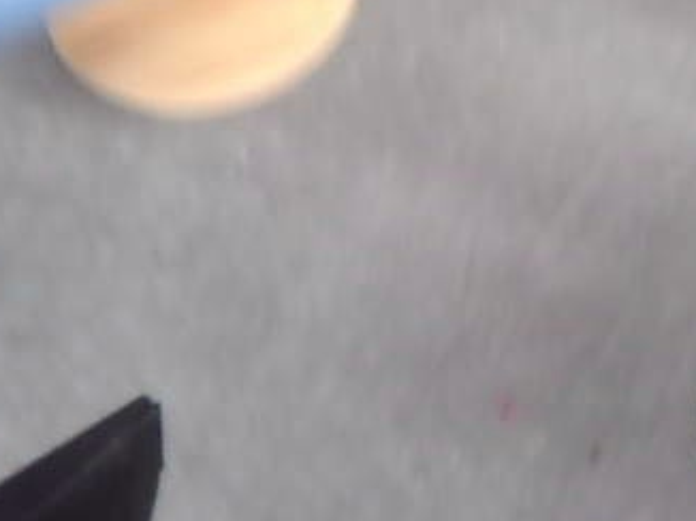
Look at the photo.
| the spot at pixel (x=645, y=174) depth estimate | 40.1 cm |
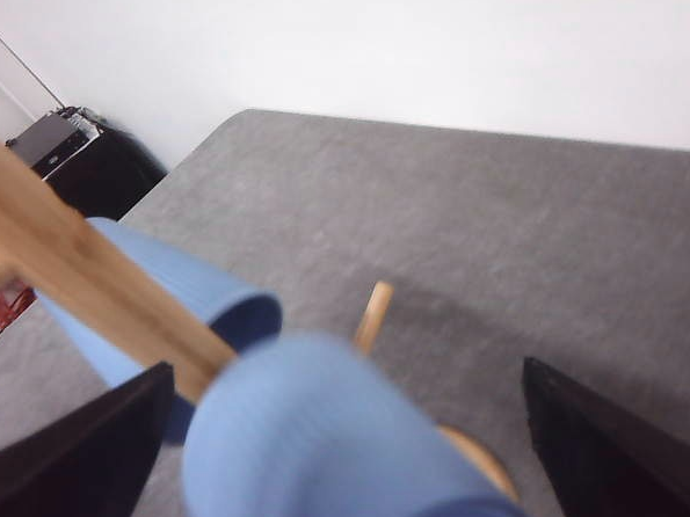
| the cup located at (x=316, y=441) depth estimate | 14.3 cm |
